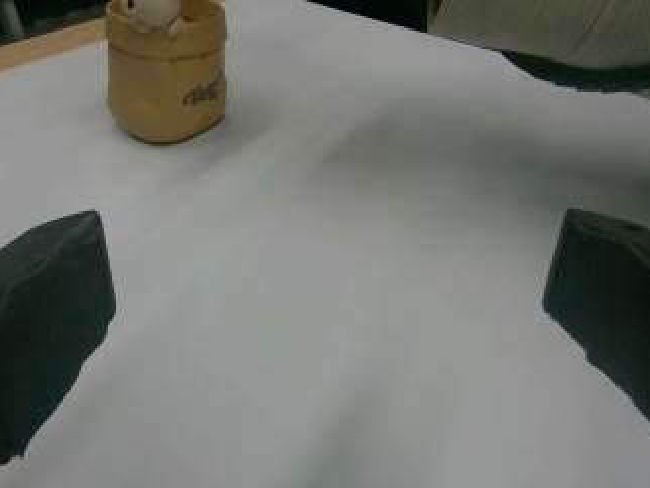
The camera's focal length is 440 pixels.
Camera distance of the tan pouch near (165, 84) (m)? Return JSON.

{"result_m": 0.272}

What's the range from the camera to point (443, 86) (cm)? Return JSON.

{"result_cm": 44.0}

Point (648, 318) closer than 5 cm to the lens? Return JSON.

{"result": false}

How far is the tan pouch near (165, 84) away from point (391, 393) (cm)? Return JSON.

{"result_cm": 22.4}

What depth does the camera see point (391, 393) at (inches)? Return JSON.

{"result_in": 7.5}

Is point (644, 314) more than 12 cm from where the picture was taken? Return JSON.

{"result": false}

